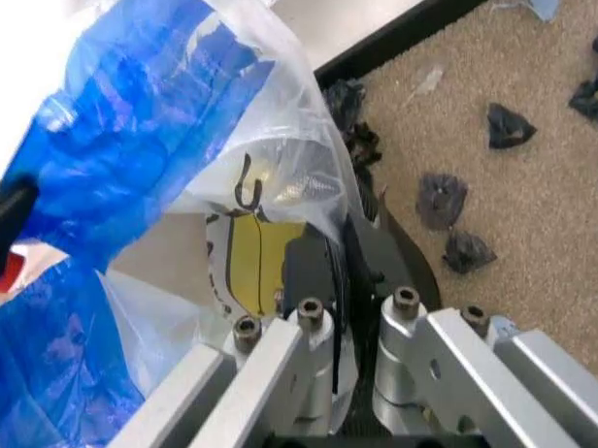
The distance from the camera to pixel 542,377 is 7 cm.
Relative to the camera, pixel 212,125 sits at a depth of 12 cm.
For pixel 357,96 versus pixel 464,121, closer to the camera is pixel 464,121.
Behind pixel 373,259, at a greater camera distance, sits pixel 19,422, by 4 cm.
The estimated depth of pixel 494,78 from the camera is 43 cm.
